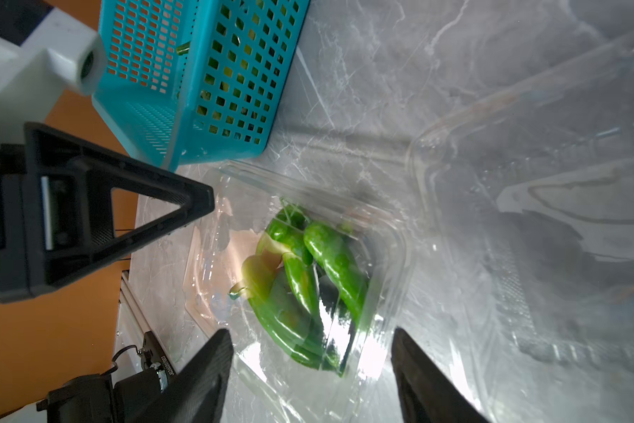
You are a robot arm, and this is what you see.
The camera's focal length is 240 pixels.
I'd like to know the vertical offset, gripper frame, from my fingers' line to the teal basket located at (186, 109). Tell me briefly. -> Moving 2.8 inches up aligns it.
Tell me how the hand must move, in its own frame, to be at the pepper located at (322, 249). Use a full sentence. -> It's 0.3 inches right, 0.9 inches down and 3.5 inches forward in the gripper's frame.
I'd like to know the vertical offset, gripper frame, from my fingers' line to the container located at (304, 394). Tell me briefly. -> Moving 6.0 inches down aligns it.
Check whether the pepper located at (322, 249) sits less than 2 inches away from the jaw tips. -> Nope.
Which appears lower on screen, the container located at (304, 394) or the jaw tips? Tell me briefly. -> In the image, the container located at (304, 394) appears lower than the jaw tips.
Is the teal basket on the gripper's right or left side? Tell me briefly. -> From what I can see, left.
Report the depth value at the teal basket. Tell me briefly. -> It's roughly 6.6 inches from the lens.
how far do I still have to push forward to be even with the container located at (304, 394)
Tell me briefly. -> About 2.4 inches.
